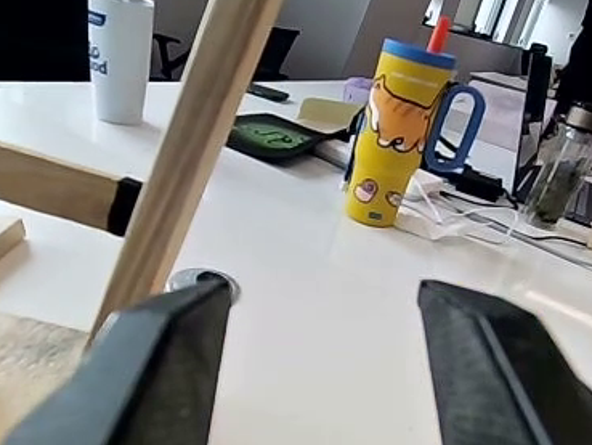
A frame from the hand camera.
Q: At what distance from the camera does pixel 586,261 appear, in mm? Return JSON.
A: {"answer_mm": 652}
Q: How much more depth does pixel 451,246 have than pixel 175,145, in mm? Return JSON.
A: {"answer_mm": 408}
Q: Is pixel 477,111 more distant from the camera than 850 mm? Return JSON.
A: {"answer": false}
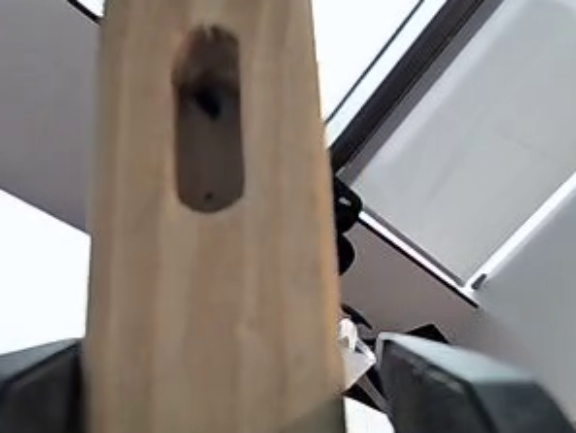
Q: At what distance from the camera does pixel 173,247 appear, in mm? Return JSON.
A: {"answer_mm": 93}
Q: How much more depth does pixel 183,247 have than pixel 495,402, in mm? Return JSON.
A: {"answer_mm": 23}
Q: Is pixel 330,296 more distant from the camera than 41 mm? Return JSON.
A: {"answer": true}
